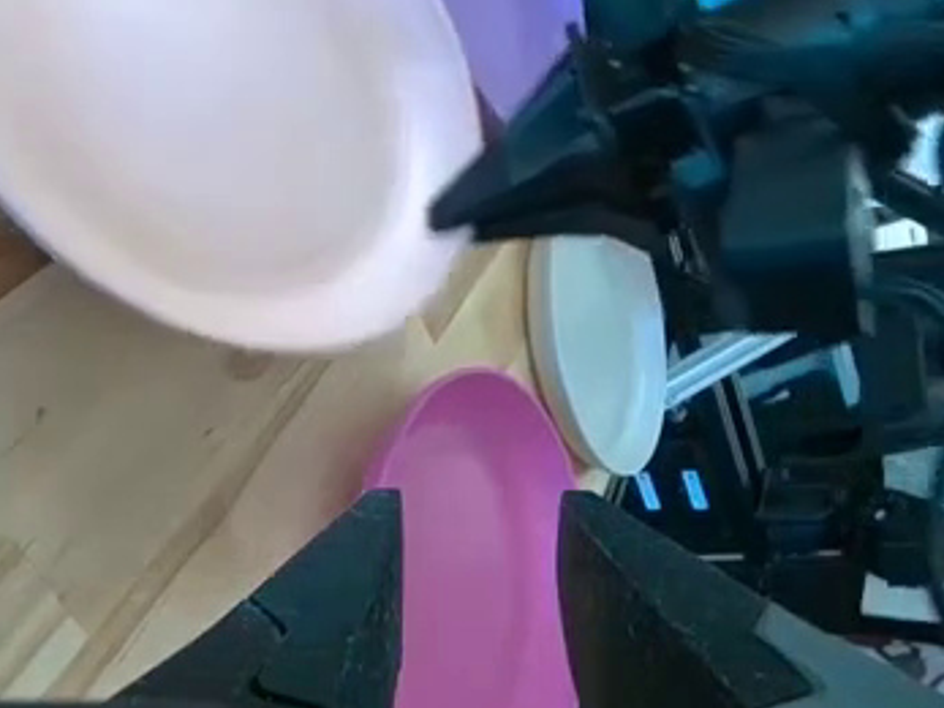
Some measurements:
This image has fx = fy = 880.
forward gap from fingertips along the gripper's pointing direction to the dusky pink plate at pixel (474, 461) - 294 mm
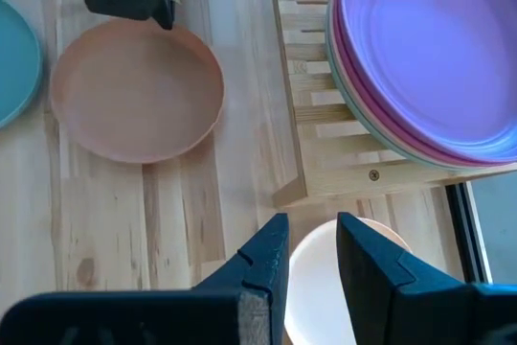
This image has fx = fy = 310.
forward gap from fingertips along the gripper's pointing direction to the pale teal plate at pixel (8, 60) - 288 mm
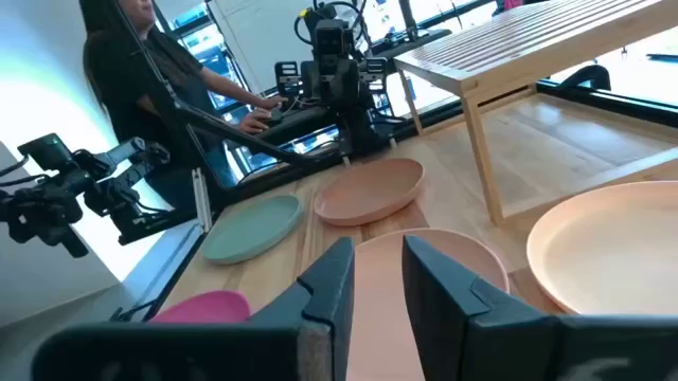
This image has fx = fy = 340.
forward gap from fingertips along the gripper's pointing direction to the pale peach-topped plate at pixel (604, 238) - 179 mm
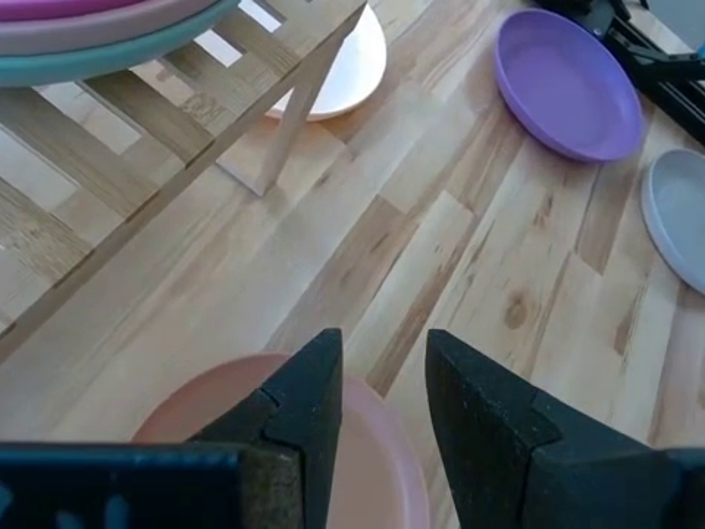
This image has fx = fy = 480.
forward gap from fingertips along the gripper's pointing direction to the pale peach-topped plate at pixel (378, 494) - 142 mm
